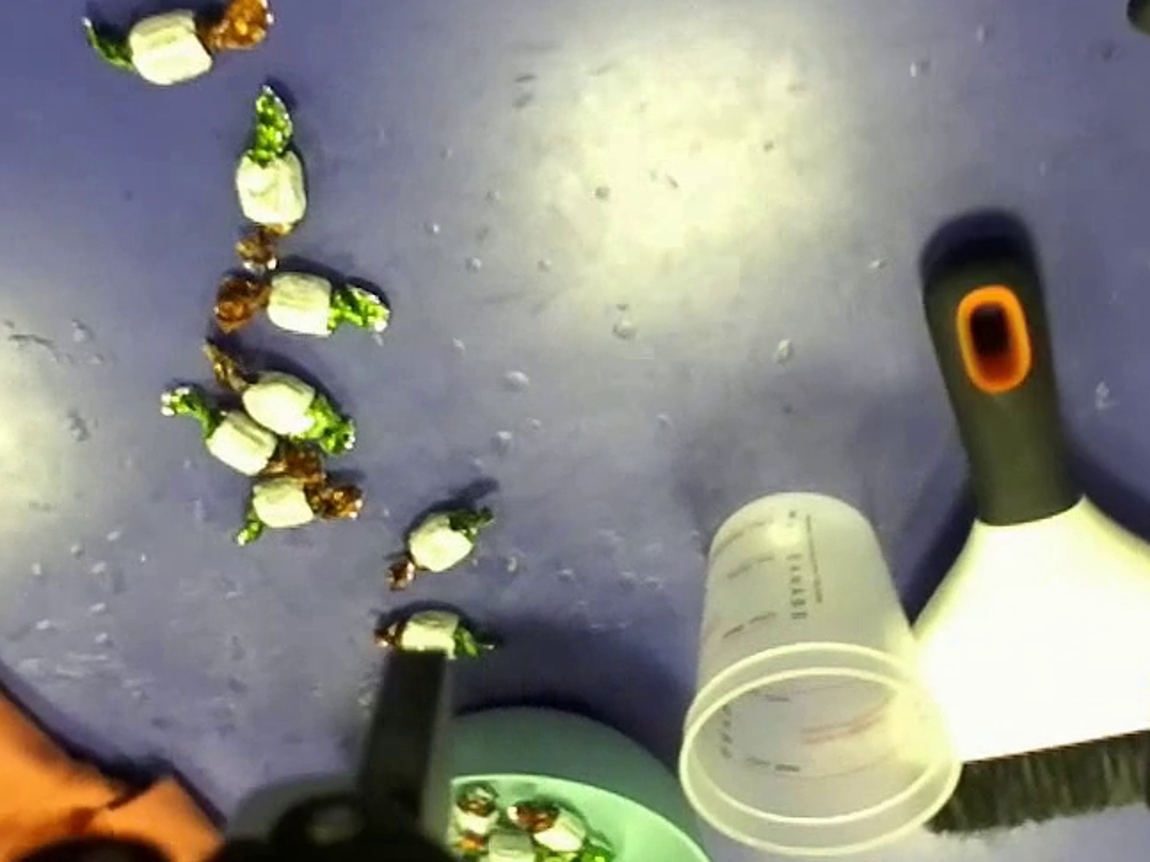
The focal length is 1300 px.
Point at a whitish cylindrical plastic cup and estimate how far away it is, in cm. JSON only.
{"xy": [820, 770], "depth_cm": 44.9}
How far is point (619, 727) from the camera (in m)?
0.587
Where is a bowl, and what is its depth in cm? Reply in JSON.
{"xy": [535, 752], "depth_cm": 54.4}
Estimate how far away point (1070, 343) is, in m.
0.454
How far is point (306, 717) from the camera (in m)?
0.600
